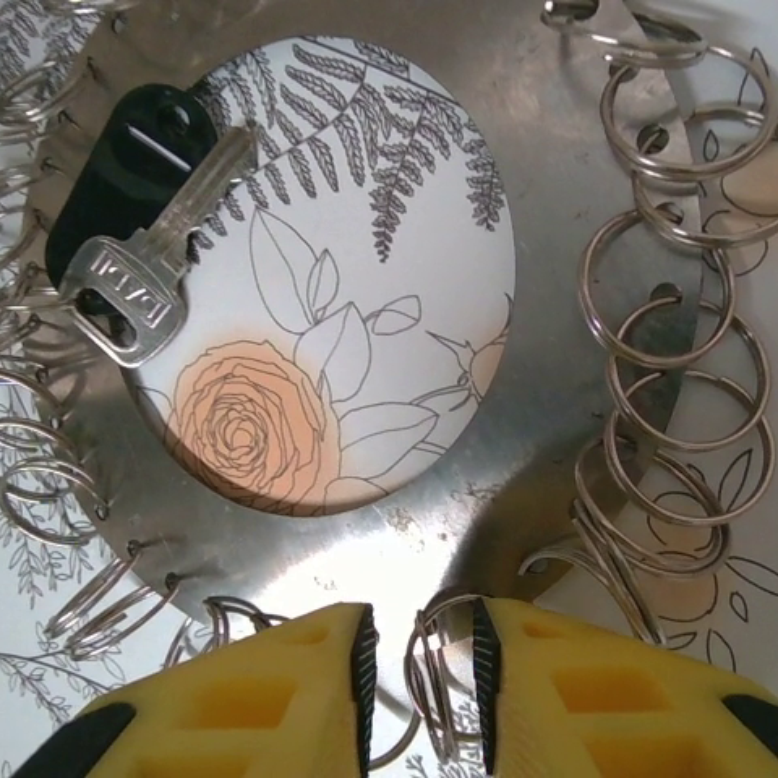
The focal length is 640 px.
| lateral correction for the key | left |
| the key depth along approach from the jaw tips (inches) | 2 |
